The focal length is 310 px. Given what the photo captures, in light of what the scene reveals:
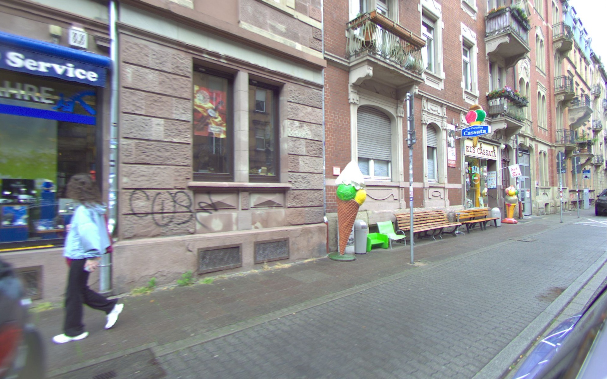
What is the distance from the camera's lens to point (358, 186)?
6.45m

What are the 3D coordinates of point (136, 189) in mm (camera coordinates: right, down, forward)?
(-2359, 57, 4540)

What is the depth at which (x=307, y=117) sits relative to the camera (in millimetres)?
6717

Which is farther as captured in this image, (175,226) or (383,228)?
(383,228)

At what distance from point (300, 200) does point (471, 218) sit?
28.1 feet

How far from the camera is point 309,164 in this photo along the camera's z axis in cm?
671

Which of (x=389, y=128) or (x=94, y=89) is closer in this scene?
(x=94, y=89)

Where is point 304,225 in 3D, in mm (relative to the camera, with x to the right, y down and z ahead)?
(99, 785, 6548)

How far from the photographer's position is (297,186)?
255 inches

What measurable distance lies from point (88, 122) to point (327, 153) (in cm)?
460

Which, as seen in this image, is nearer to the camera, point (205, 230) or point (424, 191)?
point (205, 230)

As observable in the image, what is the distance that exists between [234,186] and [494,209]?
39.0 ft

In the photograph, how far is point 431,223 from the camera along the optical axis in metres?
9.51

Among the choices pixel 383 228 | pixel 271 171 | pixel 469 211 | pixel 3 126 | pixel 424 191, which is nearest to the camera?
pixel 3 126

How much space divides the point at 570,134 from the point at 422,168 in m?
21.8

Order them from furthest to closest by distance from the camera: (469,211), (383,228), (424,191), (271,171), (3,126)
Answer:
(469,211)
(424,191)
(383,228)
(271,171)
(3,126)

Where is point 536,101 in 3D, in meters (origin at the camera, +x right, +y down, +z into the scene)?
(14.01, -4.79, 18.56)

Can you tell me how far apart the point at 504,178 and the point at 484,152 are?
10.7 feet

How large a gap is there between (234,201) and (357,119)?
4.00 meters

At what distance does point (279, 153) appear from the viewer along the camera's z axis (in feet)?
21.3

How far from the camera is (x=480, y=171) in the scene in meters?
15.0

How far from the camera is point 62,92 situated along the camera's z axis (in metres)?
4.21

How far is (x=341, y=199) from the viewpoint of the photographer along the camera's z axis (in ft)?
21.3
